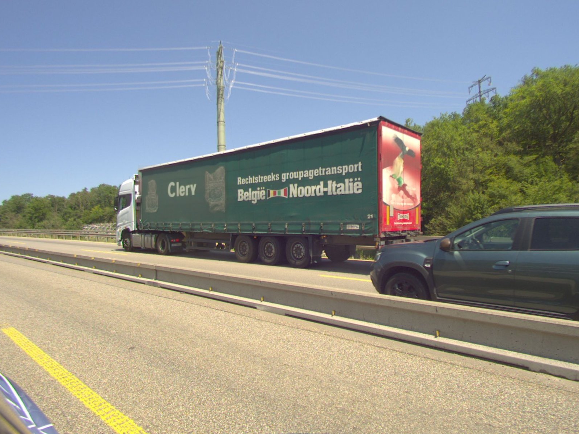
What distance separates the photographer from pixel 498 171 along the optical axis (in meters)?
49.7

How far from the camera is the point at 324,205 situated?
10367 millimetres

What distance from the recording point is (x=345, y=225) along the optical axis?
9836mm

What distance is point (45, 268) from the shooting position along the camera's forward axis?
42.7 feet

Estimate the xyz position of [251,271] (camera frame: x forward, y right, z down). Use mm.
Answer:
(11086, -1149, 1608)

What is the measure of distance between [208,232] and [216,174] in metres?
2.24

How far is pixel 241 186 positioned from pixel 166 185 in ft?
17.7

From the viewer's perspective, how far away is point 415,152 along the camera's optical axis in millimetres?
8526

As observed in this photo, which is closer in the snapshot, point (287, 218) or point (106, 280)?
point (106, 280)

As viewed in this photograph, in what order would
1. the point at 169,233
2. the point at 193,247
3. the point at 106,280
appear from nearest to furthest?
the point at 106,280 < the point at 193,247 < the point at 169,233

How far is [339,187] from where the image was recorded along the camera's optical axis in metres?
9.95

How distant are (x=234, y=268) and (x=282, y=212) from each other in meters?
2.36

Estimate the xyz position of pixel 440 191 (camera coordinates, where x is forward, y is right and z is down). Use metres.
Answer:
(9.50, 4.04, -0.65)

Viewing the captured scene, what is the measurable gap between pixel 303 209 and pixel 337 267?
1.98 meters

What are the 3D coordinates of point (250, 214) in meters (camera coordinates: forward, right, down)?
(12.52, -1.32, -0.08)

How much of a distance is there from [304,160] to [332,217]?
6.45ft

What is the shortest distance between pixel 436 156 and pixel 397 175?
1.35 metres

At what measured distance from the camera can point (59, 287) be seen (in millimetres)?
8812

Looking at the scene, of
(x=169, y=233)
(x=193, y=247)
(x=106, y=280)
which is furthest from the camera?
(x=169, y=233)

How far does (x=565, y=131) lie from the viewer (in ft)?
172

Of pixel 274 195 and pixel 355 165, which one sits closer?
pixel 355 165

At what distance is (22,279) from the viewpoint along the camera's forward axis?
10.4 m

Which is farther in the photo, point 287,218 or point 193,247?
point 193,247
